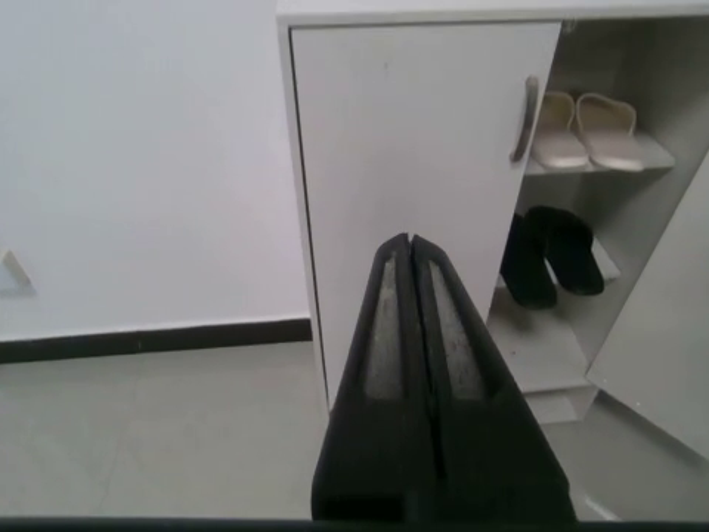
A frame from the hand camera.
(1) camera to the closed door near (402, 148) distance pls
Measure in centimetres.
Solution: approximately 46.9 centimetres
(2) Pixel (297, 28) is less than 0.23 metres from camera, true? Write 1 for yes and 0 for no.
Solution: 0
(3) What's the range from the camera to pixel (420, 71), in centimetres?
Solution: approximately 42.0 centimetres
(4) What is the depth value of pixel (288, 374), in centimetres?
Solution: approximately 99.2 centimetres
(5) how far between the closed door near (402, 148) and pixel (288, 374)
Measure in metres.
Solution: approximately 0.646 metres
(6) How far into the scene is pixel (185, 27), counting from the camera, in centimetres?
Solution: approximately 63.4 centimetres
